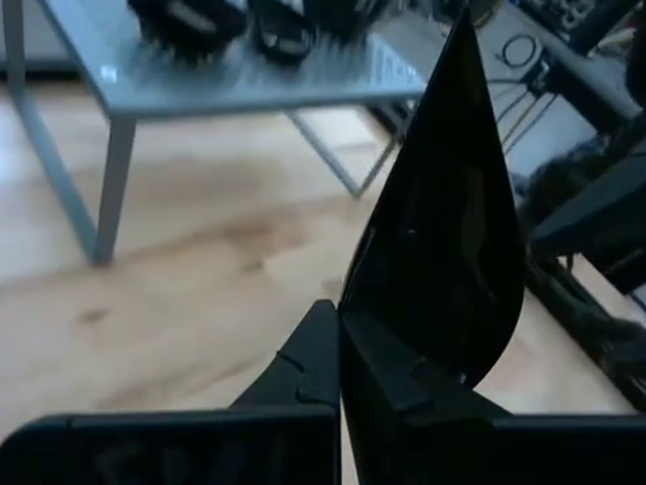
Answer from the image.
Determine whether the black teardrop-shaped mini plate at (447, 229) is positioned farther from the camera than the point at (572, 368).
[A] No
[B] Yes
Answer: A
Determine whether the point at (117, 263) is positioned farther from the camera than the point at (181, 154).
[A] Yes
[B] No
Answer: B
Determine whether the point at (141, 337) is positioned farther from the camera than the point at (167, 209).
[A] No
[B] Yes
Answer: A
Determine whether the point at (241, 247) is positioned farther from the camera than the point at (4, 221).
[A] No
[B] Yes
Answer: B
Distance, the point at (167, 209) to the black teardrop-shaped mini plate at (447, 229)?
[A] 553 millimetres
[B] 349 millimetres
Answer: B
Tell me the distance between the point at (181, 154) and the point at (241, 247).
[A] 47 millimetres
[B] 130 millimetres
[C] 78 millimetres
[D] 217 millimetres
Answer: B
